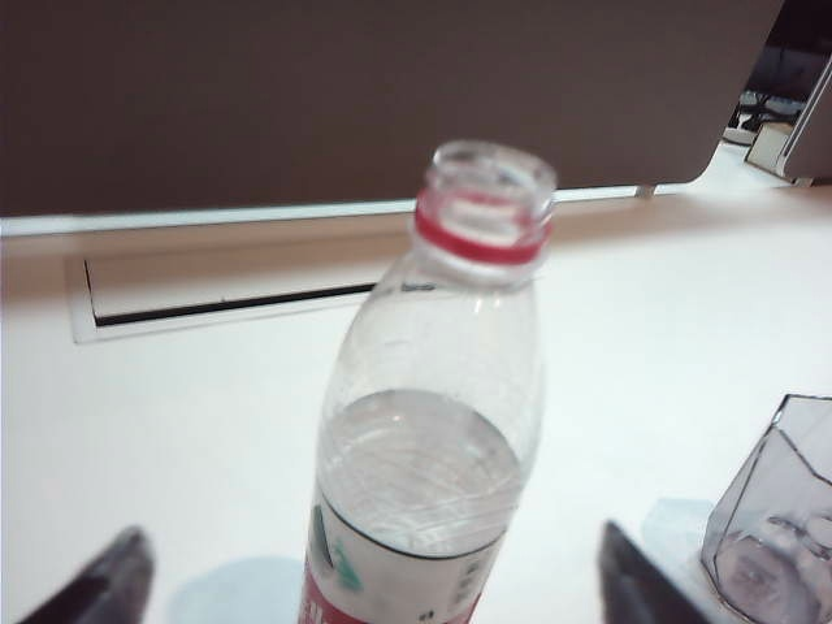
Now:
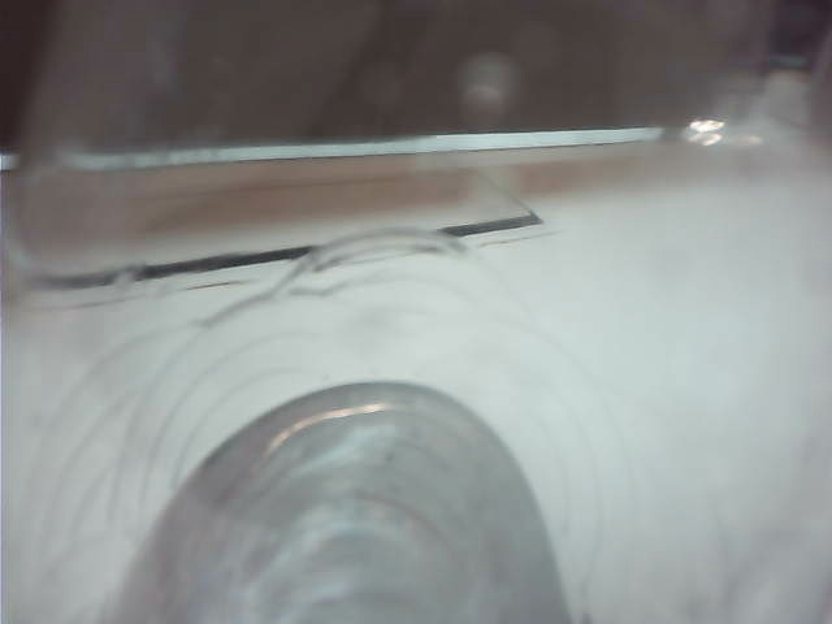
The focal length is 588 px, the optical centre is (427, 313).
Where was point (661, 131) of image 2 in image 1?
[636, 189]
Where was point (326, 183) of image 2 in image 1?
[355, 237]
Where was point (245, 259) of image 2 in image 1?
[295, 297]
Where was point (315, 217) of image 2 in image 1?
[346, 265]
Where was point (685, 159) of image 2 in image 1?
[654, 214]
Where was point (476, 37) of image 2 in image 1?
[474, 123]
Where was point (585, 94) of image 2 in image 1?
[566, 162]
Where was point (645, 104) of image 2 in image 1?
[619, 169]
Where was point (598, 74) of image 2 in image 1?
[577, 147]
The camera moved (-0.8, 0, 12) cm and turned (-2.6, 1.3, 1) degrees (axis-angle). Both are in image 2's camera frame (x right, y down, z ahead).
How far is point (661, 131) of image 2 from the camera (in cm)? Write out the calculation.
Match in image 1: (636, 189)
Lens distortion: small
Without the rotation = (636, 189) rotated by (2.6, -1.3, -1) degrees = (621, 158)
Shift in x = 621 - 661 = -40 px
Pixels from centre = 621 - 427 = 194 px
Depth = (focal length * move right - pixels from centre * move ahead) / shift = (588 * (-0.8) - 194 * 12) / (-40) = (-470.4 - 2328) / (-40) = -2798.4 / (-40) = 70.0 cm
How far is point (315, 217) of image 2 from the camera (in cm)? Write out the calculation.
Match in image 1: (346, 265)
Lens distortion: small
Without the rotation = (346, 265) rotated by (2.6, -1.3, -1) degrees = (331, 239)
Shift in y = 239 - 217 = 22 px
Pixels from centre = 239 - 313 = -74 px
Depth = (focal length * move down - pixels from centre * move ahead) / shift = (588 * 0 - (-74) * 12) / 22 = (0 - (-888)) / 22 = 888 / 22 = 40.4 cm
